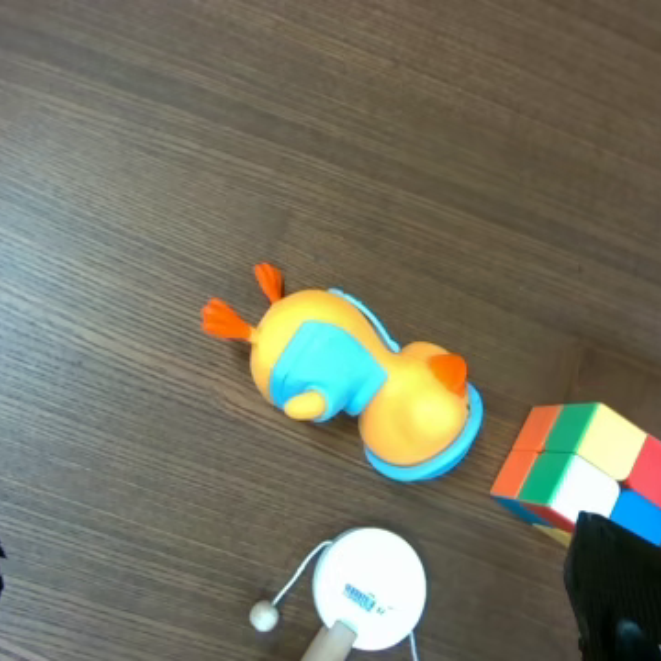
The distance from the camera to the colour cube comes out to 9.4 in.
The colour cube is positioned to the gripper's right.
